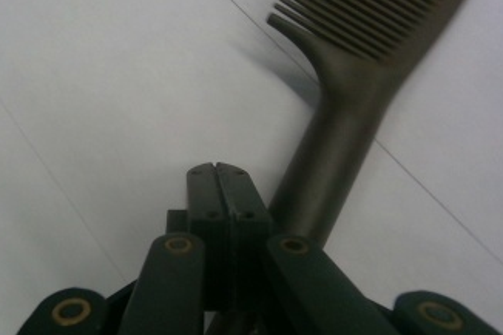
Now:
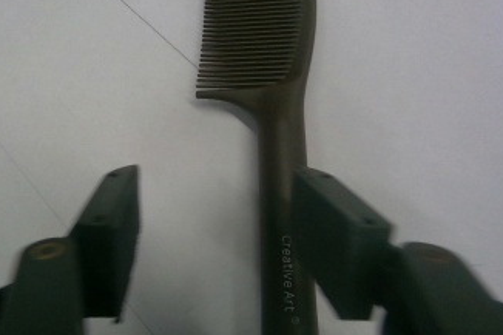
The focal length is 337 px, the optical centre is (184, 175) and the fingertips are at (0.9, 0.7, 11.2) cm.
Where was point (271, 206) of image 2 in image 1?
[406, 304]
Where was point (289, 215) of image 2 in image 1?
[454, 331]
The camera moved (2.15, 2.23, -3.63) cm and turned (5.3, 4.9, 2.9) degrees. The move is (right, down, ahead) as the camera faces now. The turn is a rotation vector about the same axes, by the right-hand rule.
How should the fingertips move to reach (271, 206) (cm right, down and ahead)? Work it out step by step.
Same point in image 1: (406, 304)
Lens distortion: small
Without the rotation = (406, 304) rotated by (-5.3, -4.9, -2.9) degrees = (381, 323)
Parallax in y = 323 − 206 = 117 px
Pixels from centre = 323 − 175 = 148 px
Depth = (focal length × move down − pixels from centre × move ahead) / parallax = (337 × 2.23 − 148 × (-3.63)) / 117 = (751.51 − (-537.24)) / 117 = 1288.75 / 117 = 11.0 cm
Right of the camera = (x − centre x) × depth / focal length = (271 − 184) × 11.0 / 337 = 2.8 cm
Down from the camera = (y − centre y) × depth / focal length = (206 − 175) × 11.0 / 337 = 1.0 cm
From the fingertips = (right, down, depth) − fingertips = (2.8, 1.0, 11.0) − (0.9, 0.7, 11.2) = (1.9, 0.3, -0.2) cm
If I closed now, would that point be between the fingertips? yes
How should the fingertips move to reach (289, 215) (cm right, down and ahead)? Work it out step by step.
Same point in image 1: (454, 331)
Lens distortion: small
Without the rotation = (454, 331) rotated by (-5.3, -4.9, -2.9) degrees = (428, 346)
Parallax in x = 428 − 289 = 139 px
Pixels from centre = 428 − 184 = 244 px
Depth = (focal length × move right − pixels from centre × move ahead) / parallax = (337 × 2.15 − 244 × (-3.63)) / 139 = (724.55 − (-885.72)) / 139 = 1610.27 / 139 = 11.6 cm
Right of the camera = (x − centre x) × depth / focal length = (289 − 184) × 11.6 / 337 = 3.6 cm
Down from the camera = (y − centre y) × depth / focal length = (215 − 175) × 11.6 / 337 = 1.4 cm
From the fingertips = (right, down, depth) − fingertips = (3.6, 1.4, 11.6) − (0.9, 0.7, 11.2) = (2.7, 0.7, 0.4) cm
If I closed now, would that point be between the fingertips? maybe
